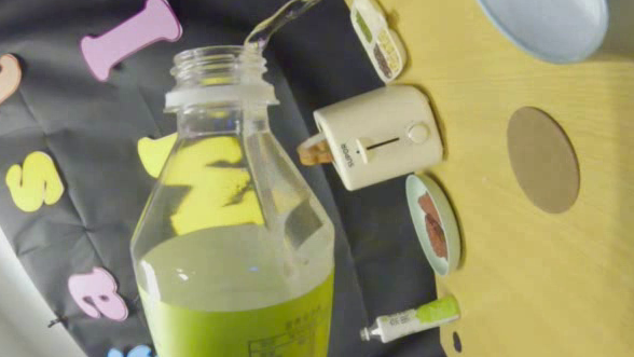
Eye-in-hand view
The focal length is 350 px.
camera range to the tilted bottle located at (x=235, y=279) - 7.6 centimeters
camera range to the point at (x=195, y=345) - 7.5 centimeters
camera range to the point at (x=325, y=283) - 9.0 centimeters
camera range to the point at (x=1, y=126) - 73.3 centimeters
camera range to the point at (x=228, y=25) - 69.0 centimeters
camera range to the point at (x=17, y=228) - 80.9 centimeters
